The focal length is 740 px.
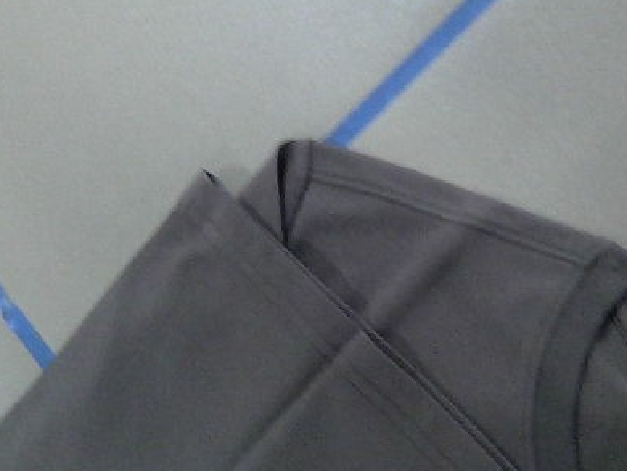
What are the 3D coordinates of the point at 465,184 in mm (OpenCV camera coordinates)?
(65, -22, 315)

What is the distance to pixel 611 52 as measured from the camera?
0.304 meters

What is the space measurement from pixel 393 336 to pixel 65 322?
0.162 meters

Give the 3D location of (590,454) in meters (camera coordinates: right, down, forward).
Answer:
(0.111, 0.088, 0.288)

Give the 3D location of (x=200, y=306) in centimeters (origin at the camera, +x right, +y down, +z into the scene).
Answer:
(-5.2, 3.3, 34.5)

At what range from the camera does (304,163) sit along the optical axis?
1.104ft

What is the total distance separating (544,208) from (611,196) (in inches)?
1.06

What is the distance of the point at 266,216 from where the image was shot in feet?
1.115

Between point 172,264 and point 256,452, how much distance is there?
9.5 cm

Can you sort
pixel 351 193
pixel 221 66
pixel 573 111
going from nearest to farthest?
pixel 573 111
pixel 351 193
pixel 221 66

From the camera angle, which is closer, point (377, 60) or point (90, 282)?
point (377, 60)

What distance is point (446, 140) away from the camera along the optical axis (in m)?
0.320

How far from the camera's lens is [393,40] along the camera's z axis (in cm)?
33.2

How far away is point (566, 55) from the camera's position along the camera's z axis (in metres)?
0.310

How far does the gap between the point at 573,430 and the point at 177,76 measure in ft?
0.781

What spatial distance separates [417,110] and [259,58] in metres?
0.078

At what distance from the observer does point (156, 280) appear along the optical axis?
35.3cm

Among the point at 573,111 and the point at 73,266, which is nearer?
the point at 573,111

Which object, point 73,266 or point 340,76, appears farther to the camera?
point 73,266

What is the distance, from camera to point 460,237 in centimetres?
31.3

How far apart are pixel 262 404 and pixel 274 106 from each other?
135 mm

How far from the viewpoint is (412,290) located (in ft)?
1.039

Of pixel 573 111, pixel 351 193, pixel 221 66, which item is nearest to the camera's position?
pixel 573 111
